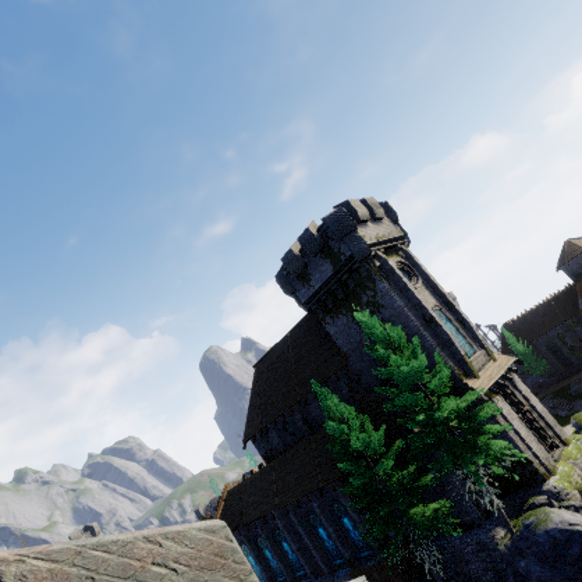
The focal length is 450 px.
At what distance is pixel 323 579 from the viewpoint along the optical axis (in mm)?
33659

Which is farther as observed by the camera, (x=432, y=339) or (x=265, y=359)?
(x=265, y=359)

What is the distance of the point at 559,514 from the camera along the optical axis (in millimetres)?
21265

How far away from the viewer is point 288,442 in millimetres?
38002

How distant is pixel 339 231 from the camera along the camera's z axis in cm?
2979

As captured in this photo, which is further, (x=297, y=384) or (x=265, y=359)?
(x=265, y=359)

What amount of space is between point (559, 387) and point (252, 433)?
40.8m

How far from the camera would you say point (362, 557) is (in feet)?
102

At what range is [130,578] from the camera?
2.26 m

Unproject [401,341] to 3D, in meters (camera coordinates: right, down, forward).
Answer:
(5.56, 2.73, 23.70)

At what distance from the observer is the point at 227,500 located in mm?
42125

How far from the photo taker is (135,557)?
2336 mm

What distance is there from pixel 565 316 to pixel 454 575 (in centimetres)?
4567

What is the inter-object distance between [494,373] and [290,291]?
14.4 m

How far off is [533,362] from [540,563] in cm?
4696

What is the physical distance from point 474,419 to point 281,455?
19.1m

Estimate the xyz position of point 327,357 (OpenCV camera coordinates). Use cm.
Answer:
(260, 514, 3400)

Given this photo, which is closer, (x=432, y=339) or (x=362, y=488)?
(x=362, y=488)

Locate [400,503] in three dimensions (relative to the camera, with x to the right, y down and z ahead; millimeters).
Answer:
(5468, 10973, 23109)

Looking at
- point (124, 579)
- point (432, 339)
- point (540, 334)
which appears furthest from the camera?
point (540, 334)

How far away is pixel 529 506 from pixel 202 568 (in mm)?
25771

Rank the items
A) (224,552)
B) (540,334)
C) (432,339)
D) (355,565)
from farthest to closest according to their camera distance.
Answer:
(540,334) > (355,565) > (432,339) > (224,552)

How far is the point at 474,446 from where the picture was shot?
21.5 meters
